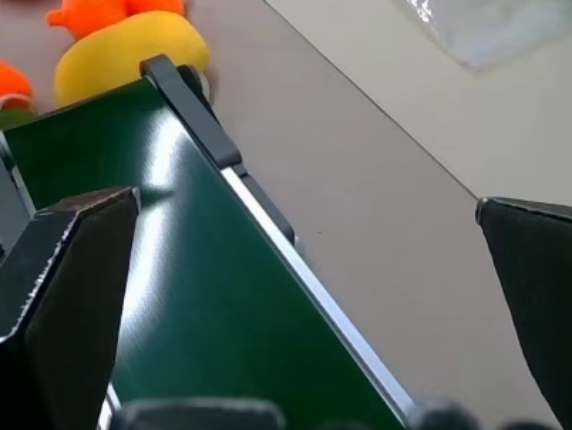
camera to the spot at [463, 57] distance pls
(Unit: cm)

The camera is 40.7 cm from the spot at [463, 57].

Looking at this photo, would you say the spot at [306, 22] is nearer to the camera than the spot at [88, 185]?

No

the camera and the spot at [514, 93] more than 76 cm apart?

No

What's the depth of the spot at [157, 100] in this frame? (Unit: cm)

28.6 cm or so.

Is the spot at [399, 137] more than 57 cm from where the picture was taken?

No

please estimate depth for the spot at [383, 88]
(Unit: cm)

That's 38.9 cm.

